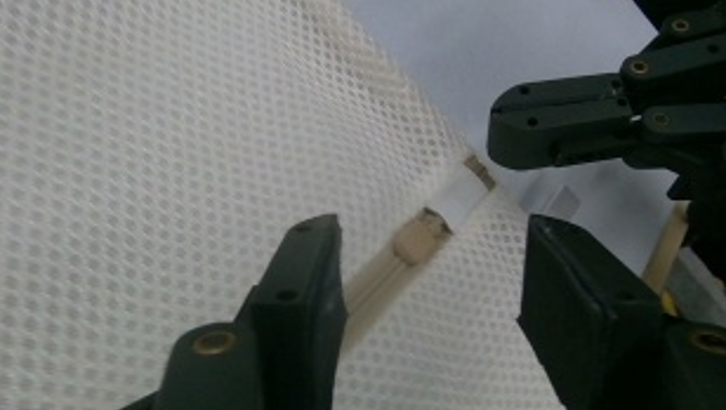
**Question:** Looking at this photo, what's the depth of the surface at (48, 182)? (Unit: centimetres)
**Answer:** roughly 12.6 cm

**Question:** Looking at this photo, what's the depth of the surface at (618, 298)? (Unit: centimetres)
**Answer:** roughly 6.8 cm

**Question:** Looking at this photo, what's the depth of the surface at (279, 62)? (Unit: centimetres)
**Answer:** roughly 17.1 cm

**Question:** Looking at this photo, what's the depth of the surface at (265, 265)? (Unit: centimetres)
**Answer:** roughly 14.1 cm

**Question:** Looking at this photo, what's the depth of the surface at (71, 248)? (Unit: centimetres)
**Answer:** roughly 12.2 cm

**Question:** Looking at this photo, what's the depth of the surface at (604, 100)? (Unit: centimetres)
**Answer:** roughly 16.6 cm

